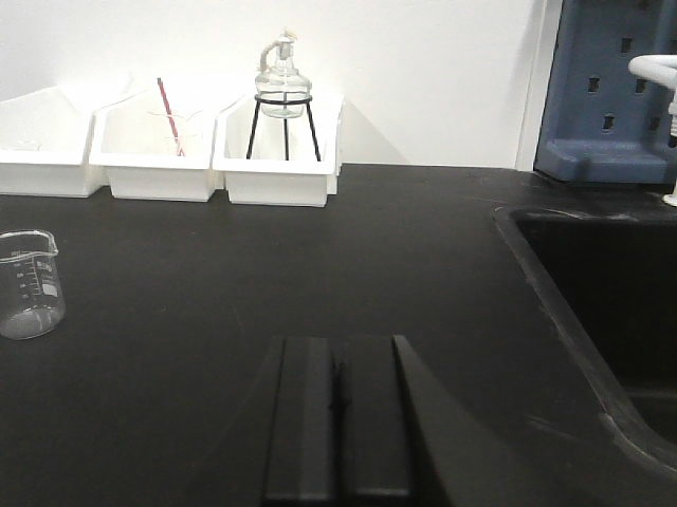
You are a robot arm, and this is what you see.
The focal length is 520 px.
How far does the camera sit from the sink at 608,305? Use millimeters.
Approximately 725 mm.
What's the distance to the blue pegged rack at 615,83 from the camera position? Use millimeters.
The blue pegged rack at 615,83 sits about 802 mm away.
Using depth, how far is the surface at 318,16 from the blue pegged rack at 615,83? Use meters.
Approximately 0.463 m.
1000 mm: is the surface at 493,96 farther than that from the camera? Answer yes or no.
no
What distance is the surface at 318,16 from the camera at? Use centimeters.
It's roughly 81.2 cm from the lens.
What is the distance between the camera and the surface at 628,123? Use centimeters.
I'd say 82.6 cm.
